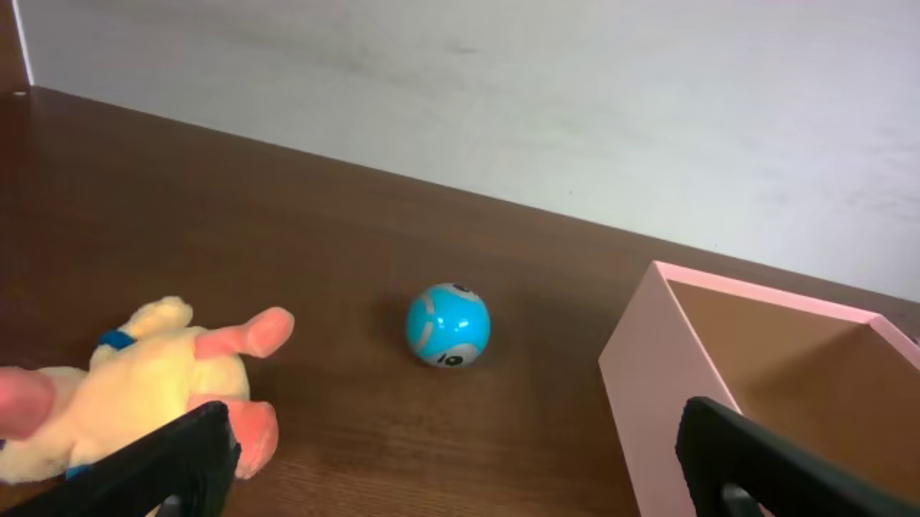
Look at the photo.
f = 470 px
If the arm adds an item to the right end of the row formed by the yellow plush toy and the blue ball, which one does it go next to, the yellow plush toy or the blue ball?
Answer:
The blue ball
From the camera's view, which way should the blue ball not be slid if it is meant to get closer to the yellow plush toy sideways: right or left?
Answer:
Right
